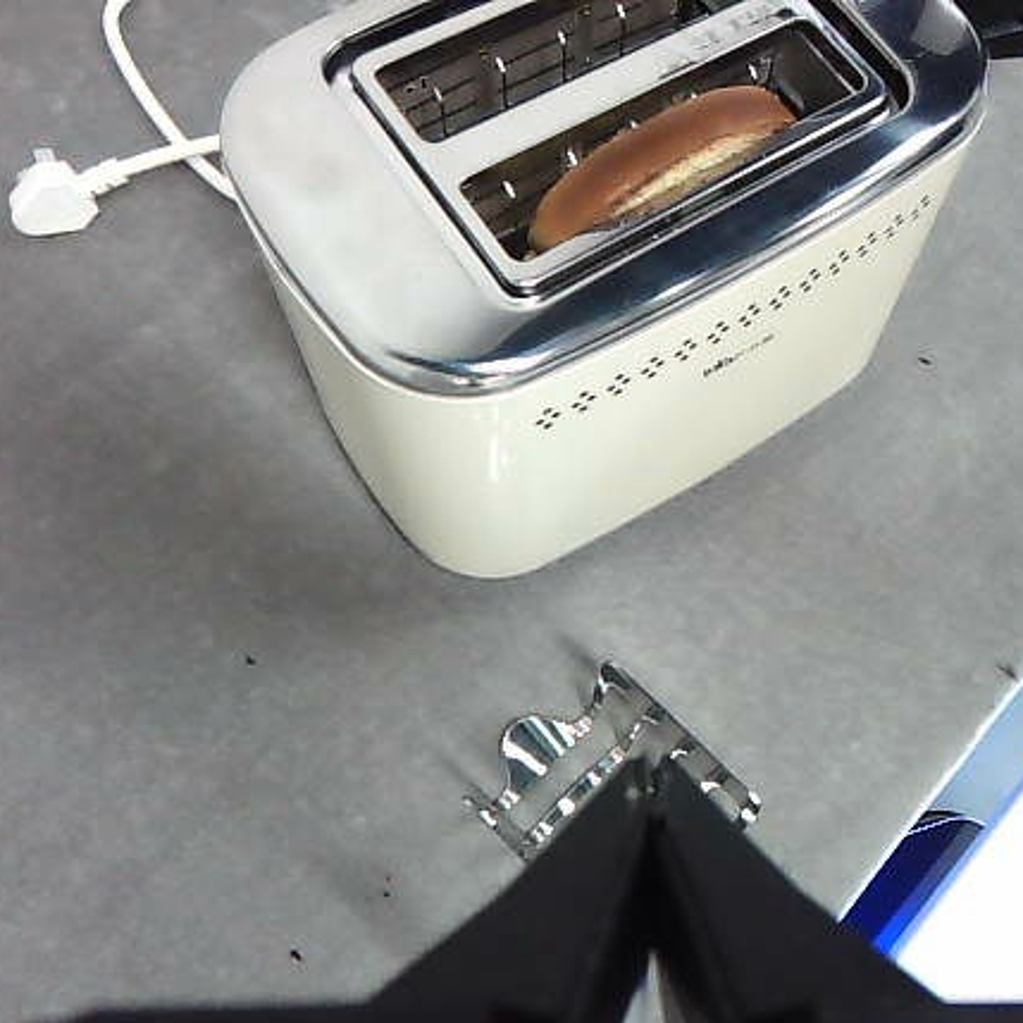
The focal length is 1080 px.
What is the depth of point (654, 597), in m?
0.486
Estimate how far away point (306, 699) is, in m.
0.457
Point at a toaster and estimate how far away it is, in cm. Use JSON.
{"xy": [523, 399], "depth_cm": 32.6}
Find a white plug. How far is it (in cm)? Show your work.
Location: (51, 201)
Opposite edges: (26, 235), (73, 172)
Size in the image = √((73 - 26)² + (235 - 172)²) = 79 px
Physical size ≈ 3.9 cm
Distance = focal length · physical size / size in the image = 1080 · 3.9 / 79 = 53.3 cm
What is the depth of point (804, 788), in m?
0.460
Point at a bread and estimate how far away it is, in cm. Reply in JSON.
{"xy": [709, 132], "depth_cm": 34.9}
